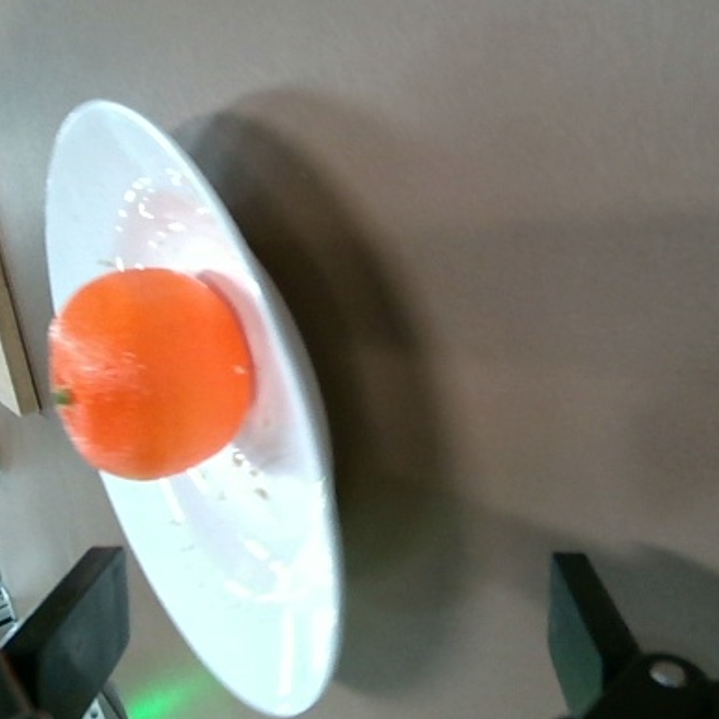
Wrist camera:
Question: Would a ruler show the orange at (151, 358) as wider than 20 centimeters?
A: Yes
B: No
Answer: B: No

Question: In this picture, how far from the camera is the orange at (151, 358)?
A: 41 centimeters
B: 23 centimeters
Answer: B: 23 centimeters

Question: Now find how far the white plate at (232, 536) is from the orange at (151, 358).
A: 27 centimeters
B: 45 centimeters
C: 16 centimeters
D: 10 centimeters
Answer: D: 10 centimeters

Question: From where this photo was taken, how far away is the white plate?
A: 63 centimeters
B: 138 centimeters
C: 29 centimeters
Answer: C: 29 centimeters

